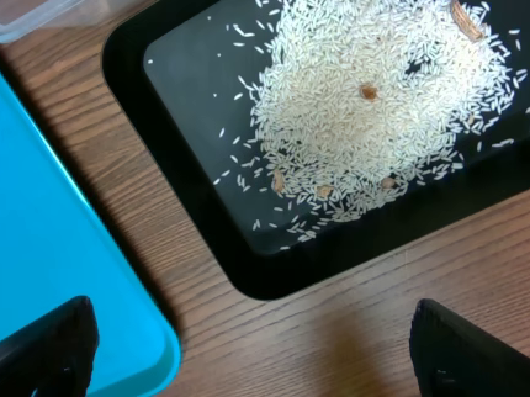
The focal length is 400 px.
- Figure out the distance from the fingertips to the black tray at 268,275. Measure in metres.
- Around 0.193 m to the black tray at 268,275.
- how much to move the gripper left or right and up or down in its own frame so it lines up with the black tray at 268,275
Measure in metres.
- Move 0.011 m right and 0.113 m down.
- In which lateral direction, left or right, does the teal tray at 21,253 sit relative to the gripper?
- Left.
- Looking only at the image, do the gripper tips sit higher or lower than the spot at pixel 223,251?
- The gripper tips are lower in the image.
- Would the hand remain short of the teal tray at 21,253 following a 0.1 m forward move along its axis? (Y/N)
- Y
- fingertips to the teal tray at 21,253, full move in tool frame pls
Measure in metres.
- You'd move 0.174 m left, 0.107 m down and 0.174 m forward.
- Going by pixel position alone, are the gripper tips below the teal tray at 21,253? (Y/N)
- Y.
